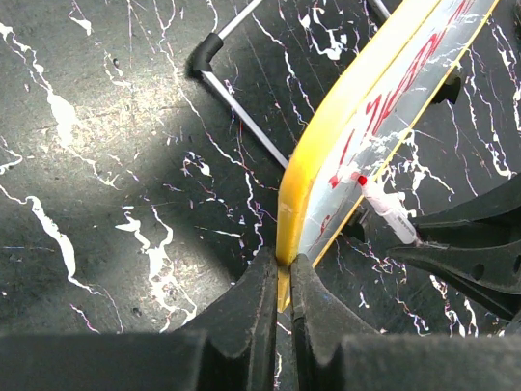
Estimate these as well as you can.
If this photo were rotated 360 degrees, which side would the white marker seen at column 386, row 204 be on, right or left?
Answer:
right
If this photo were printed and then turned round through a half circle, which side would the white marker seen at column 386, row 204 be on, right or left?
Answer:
left
